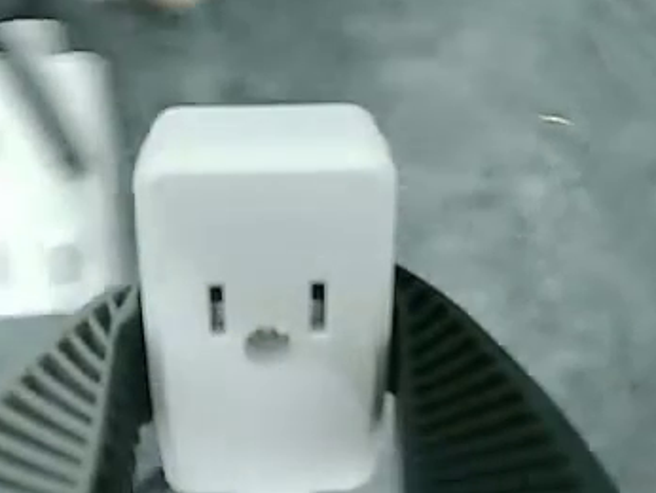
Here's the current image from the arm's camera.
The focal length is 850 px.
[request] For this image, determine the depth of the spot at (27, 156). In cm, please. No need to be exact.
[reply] approx. 16 centimetres
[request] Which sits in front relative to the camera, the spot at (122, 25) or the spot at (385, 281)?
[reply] the spot at (385, 281)
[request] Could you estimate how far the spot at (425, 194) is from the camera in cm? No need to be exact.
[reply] approx. 19 centimetres
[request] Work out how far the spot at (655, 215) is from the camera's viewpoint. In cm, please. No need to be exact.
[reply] approx. 20 centimetres
